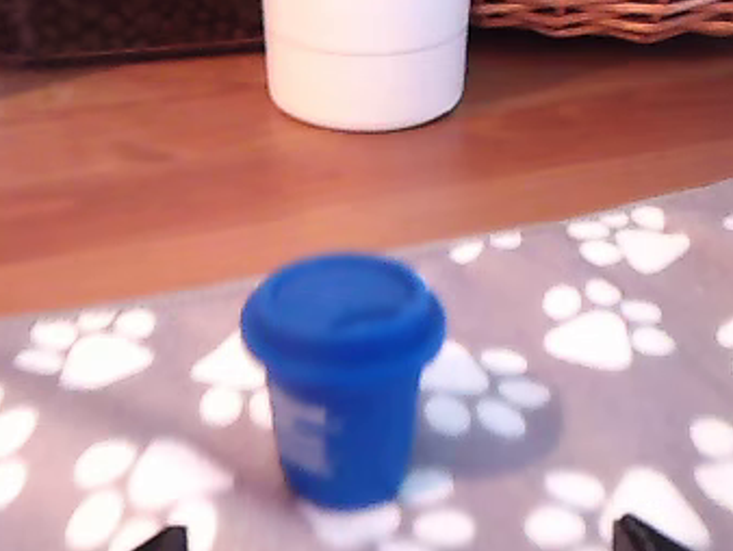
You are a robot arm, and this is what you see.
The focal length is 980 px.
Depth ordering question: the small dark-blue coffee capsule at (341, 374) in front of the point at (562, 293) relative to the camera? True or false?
true
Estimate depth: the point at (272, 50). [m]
Somewhere near 0.336 m.
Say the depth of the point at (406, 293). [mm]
168 mm, roughly.
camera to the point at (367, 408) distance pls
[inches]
6.3 in from the camera.
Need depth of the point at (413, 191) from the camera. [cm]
That's 29.7 cm.
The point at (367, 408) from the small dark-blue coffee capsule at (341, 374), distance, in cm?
Estimated: 0.9 cm.
